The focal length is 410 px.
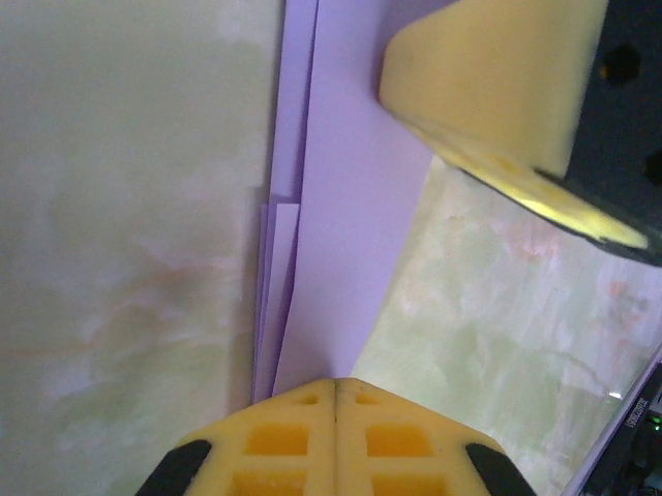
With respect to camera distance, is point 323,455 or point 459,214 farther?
point 459,214

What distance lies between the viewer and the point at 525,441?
7.38 inches

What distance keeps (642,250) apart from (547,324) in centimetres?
10.8

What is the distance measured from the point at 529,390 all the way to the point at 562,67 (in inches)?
6.26

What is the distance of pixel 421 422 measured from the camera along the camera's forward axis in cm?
7.0

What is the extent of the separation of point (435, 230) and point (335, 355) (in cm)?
4.6

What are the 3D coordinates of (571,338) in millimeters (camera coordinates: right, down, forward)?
(124, 47, 208)

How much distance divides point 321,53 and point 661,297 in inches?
15.96

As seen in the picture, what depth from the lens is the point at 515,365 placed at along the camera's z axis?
16.5 centimetres

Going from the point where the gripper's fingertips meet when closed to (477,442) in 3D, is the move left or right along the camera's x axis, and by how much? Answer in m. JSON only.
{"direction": "right", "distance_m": 0.022}

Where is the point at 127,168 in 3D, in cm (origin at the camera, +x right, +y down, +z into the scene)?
(-3.0, -1.2, 6.0)

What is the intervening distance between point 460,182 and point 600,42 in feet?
0.192

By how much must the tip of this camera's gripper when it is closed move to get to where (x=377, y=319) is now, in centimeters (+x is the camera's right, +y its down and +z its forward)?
(1.1, -1.2, 0.7)

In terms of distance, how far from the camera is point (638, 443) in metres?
0.318

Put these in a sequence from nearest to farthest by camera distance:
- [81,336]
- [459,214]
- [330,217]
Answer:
[81,336] < [330,217] < [459,214]

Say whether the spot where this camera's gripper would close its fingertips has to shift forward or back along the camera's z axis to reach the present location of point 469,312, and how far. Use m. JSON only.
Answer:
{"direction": "forward", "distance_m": 0.038}

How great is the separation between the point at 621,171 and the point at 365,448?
0.059 m

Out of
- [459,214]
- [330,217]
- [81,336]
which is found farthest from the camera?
[459,214]

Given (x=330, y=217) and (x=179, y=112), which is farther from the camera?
(x=330, y=217)

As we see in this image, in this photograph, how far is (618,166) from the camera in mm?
63

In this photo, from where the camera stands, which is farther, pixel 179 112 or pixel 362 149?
pixel 362 149

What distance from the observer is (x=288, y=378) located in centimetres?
8.5

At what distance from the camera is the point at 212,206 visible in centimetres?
6.9

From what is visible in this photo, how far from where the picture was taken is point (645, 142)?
0.063 m

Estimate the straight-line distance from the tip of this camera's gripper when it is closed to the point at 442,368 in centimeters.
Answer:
4.7

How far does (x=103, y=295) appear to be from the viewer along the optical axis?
60 millimetres

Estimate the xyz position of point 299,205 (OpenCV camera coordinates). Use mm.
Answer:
(-6, -8, 79)
